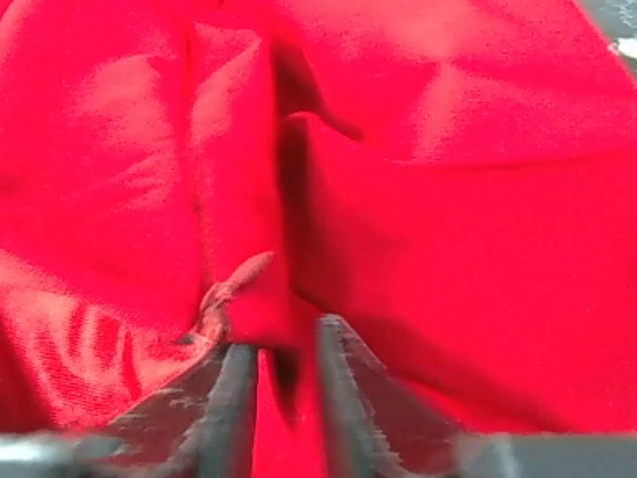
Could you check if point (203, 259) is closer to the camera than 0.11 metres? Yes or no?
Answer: No.
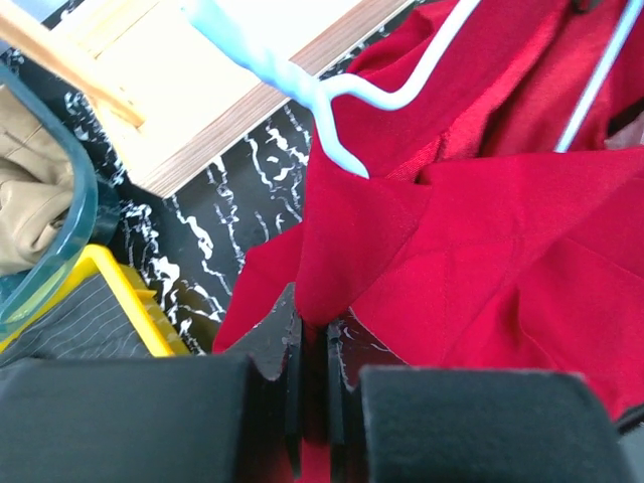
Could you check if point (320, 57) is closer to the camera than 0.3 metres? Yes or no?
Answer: No.
